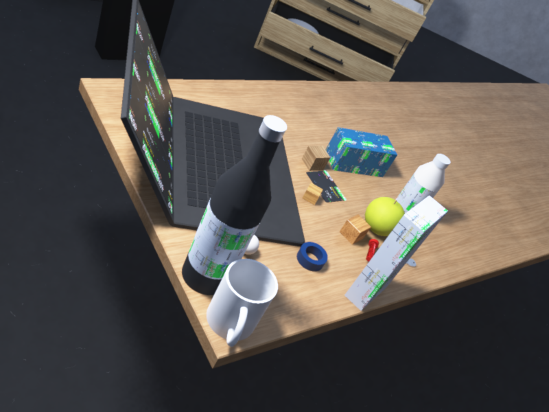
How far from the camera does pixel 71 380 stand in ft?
4.338

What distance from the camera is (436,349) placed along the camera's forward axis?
5.953 feet

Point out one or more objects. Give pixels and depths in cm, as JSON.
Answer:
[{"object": "laptop", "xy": [195, 144], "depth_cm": 107.4}, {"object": "box", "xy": [360, 152], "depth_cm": 117.9}, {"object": "bottle", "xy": [233, 212], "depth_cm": 73.7}, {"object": "block", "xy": [316, 158], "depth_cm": 114.6}]

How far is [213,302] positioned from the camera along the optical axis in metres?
0.805

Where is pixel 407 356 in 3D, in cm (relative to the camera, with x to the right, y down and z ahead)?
(40.9, 46.1, 175.2)

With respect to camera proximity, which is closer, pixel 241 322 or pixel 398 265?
pixel 241 322

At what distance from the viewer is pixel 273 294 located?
774mm

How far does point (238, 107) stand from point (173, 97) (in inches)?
6.00

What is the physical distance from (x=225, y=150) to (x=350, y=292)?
0.366m

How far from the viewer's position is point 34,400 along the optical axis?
1260mm

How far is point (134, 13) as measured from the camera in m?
0.958

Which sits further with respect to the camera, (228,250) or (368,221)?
(368,221)

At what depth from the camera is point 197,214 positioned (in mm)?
946

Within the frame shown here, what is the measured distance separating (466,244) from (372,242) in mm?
254

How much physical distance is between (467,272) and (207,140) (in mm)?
572

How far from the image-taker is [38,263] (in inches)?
59.32

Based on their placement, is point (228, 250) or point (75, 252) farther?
point (75, 252)

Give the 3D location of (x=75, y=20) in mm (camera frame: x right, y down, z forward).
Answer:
(-832, -775, 2386)
